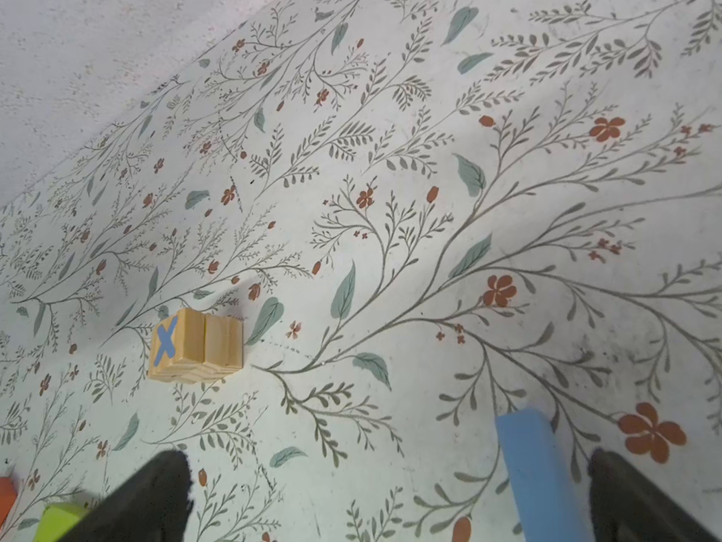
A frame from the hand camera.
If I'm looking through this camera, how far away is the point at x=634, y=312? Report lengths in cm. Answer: It's roughly 16 centimetres from the lens.
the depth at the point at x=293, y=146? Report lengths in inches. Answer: Looks like 13 inches.
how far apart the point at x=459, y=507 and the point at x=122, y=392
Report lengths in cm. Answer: Roughly 27 centimetres.
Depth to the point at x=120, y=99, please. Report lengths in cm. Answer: About 59 centimetres from the camera.
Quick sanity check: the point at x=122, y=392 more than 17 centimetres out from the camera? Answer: yes
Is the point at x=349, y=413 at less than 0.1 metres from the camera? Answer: no
